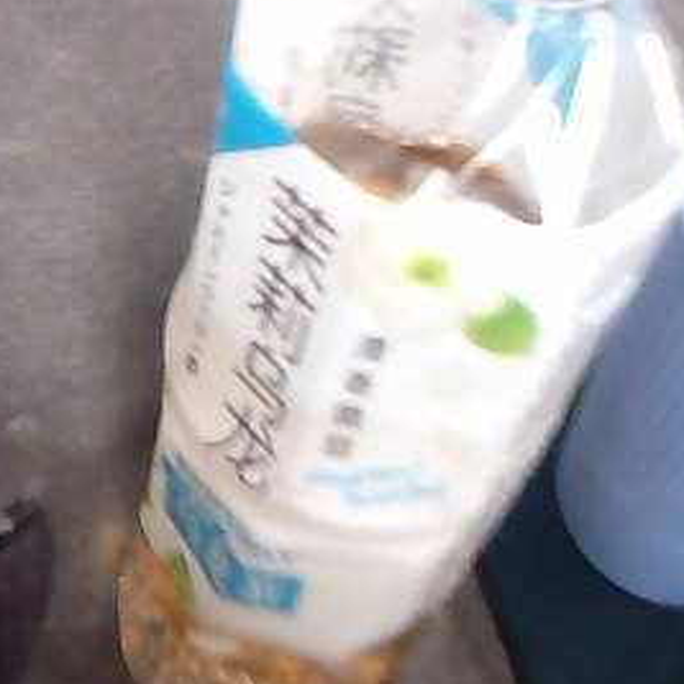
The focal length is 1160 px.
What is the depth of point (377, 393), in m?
0.154
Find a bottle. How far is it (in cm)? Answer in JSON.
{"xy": [452, 167], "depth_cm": 13.3}
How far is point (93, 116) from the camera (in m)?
0.360
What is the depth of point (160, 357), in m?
0.310
